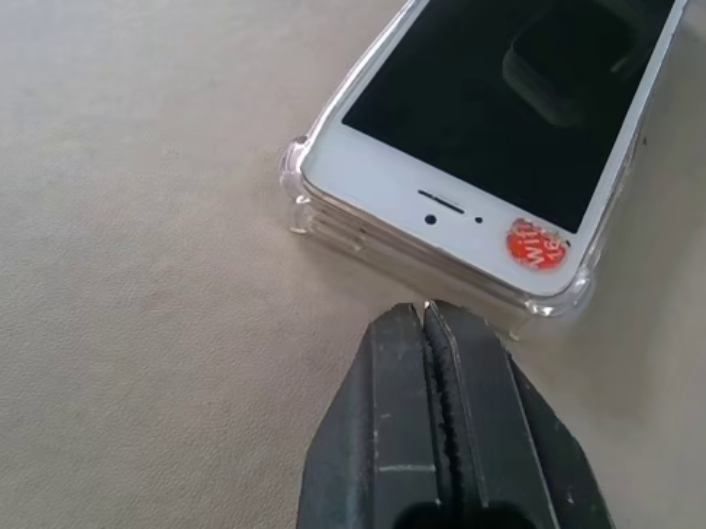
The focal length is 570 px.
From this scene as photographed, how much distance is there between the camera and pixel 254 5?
143mm

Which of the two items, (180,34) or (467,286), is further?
(180,34)

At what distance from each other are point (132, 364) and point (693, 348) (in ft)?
0.343

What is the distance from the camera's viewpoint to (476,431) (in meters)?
0.061

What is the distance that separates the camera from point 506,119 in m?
0.119

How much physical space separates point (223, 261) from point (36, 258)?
0.034 meters

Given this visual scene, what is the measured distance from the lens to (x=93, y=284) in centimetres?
10.4

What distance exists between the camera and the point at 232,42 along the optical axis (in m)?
0.136

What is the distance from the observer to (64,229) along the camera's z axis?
10.9 cm

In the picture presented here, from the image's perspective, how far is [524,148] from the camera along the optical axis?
0.379 feet

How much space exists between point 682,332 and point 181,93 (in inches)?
4.54

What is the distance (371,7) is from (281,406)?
103 mm

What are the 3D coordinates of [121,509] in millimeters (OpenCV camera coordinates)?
(-36, 38, 87)

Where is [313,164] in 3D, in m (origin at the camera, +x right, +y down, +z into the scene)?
(-0.007, -0.018, 0.107)

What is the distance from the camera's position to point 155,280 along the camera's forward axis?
0.106 m

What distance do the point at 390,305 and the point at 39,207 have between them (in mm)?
70

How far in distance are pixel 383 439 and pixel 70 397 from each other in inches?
2.39

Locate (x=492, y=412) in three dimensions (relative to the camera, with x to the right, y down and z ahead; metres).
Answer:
(0.016, 0.017, 0.064)

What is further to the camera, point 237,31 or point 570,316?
point 237,31

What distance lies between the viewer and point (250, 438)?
9.3 centimetres
